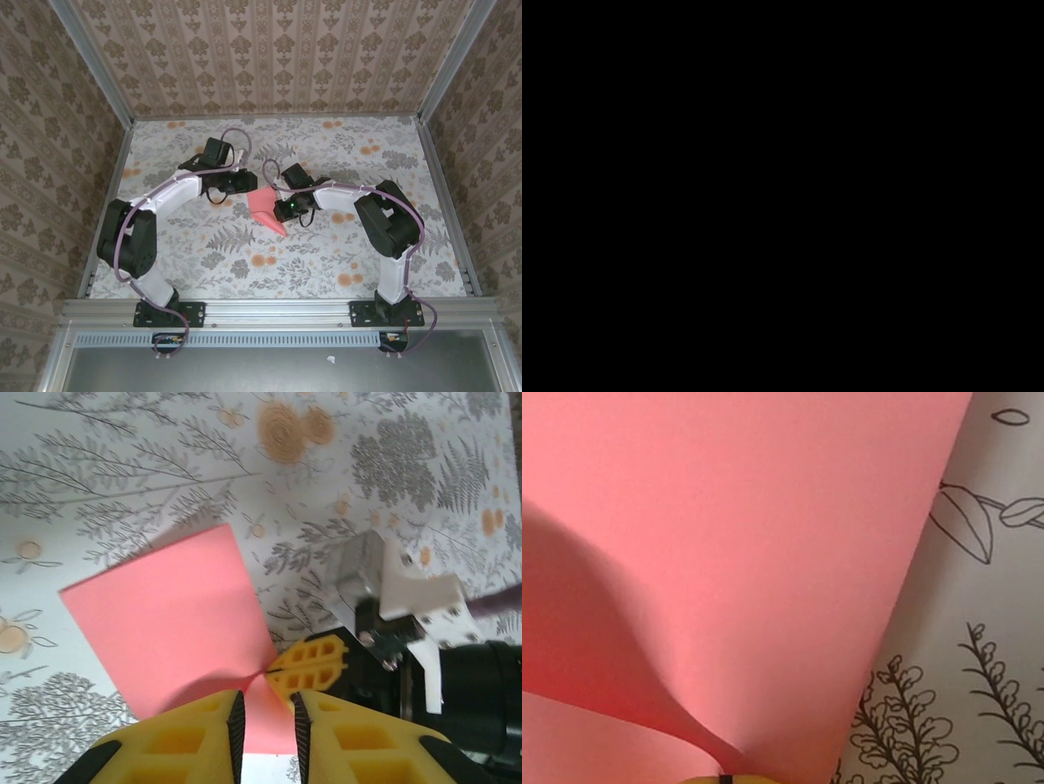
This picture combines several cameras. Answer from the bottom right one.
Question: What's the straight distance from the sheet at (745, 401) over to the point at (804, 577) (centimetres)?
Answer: ~2.7 cm

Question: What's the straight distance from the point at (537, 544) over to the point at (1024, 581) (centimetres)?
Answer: ~7.6 cm

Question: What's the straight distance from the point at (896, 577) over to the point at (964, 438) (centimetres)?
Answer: ~2.1 cm

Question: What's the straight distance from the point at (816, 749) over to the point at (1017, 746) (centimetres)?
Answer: ~2.7 cm

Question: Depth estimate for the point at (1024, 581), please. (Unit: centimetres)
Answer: ~8.1 cm

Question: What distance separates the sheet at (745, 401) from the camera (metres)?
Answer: ~0.086 m

